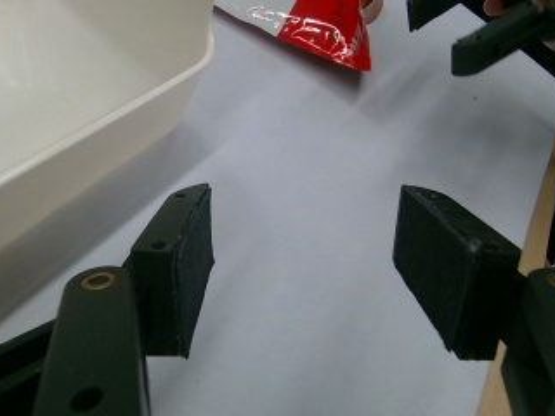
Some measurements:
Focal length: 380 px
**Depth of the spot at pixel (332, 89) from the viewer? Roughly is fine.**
About 26 centimeters.

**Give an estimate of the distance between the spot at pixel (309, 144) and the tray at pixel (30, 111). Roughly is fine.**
About 15 centimeters.

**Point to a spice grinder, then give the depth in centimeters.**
Not in view.

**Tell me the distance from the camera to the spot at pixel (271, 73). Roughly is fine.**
About 24 centimeters.

